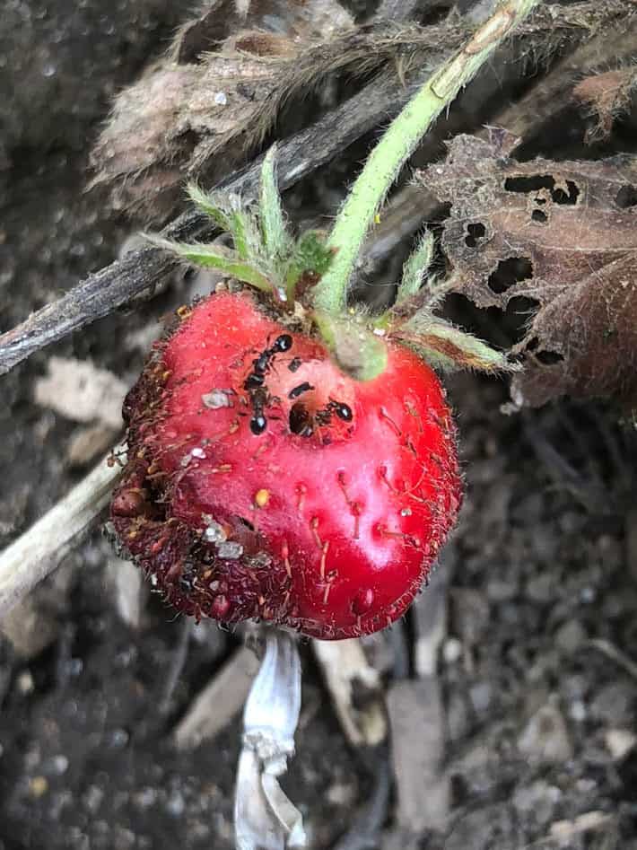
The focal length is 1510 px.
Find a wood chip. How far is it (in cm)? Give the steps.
Pixel: (418, 754)
Opposite edges: (414, 682), (423, 831)
Apparent size = √((423 − 414)² + (831 − 682)²) = 149 px
Physical size ≈ 1.2 cm
Depth = focal length × physical size / apparent size = 1510 × 1.2 / 149 = 12.2 cm
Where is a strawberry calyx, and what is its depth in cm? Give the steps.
Pixel: (309, 266)
Opposite edges: (188, 193), (509, 371)
Apparent size = √((509 − 188)² + (371 − 193)²) = 367 px
Physical size ≈ 2.1 cm
Depth = focal length × physical size / apparent size = 1510 × 2.1 / 367 = 8.6 cm
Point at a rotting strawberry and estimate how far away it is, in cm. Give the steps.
Pixel: (291, 440)
Opposite edges: (269, 156), (287, 623)
Apparent size = √((287 − 269)² + (623 − 156)²) = 467 px
Physical size ≈ 2.7 cm
Depth = focal length × physical size / apparent size = 1510 × 2.7 / 467 = 8.7 cm
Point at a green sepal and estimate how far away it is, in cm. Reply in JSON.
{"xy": [449, 346], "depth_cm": 9.1}
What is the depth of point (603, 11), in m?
0.103
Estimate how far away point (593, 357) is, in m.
0.106
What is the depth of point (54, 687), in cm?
11.6
